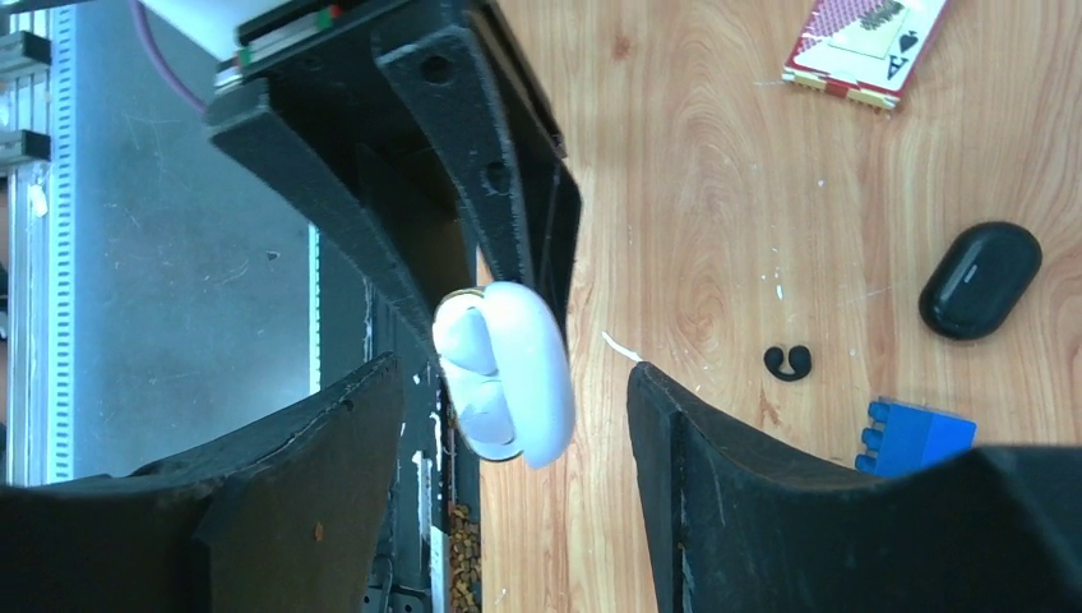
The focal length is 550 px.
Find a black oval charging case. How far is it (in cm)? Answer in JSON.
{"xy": [985, 271], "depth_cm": 28.4}
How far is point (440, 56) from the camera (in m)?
0.120
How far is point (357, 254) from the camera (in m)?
0.161
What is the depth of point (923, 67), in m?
0.314
